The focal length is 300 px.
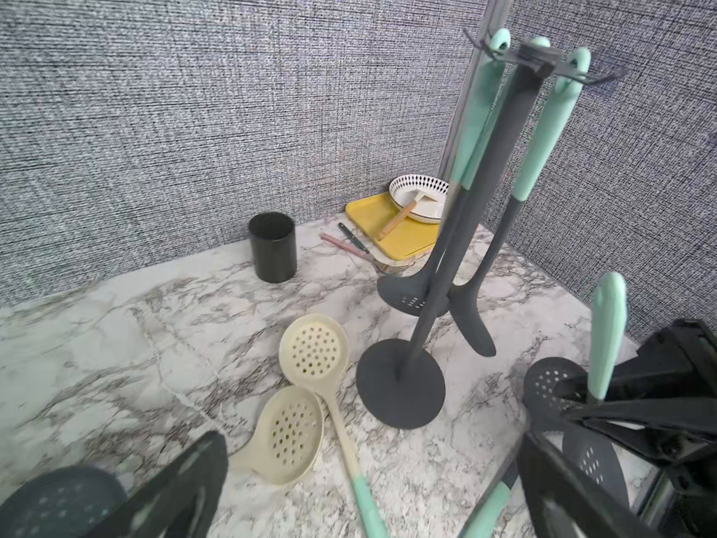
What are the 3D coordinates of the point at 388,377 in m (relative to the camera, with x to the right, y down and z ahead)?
(0.047, 0.155, 0.452)

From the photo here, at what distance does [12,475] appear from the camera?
0.327m

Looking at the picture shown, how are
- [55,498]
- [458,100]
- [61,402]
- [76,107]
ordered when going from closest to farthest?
[55,498] < [61,402] < [76,107] < [458,100]

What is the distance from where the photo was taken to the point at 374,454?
383mm

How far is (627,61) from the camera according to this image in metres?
0.519

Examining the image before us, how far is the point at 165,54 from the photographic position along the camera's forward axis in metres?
0.446

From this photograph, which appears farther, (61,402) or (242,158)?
(242,158)

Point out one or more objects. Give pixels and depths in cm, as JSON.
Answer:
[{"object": "kitchen utensil rack", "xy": [452, 261], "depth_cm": 29.9}]

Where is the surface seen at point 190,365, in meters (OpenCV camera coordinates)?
(-0.239, 0.130, 0.434)

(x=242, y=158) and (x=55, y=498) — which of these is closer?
(x=55, y=498)

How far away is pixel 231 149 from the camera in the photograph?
1.834 feet

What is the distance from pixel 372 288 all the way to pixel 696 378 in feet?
1.440

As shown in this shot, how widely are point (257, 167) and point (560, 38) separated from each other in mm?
642

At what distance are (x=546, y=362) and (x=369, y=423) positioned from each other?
29.1 cm

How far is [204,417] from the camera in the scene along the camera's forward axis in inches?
15.35

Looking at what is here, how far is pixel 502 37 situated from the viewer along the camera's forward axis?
0.666 feet

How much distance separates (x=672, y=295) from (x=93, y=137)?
3.334ft

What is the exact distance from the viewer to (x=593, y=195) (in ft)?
2.015
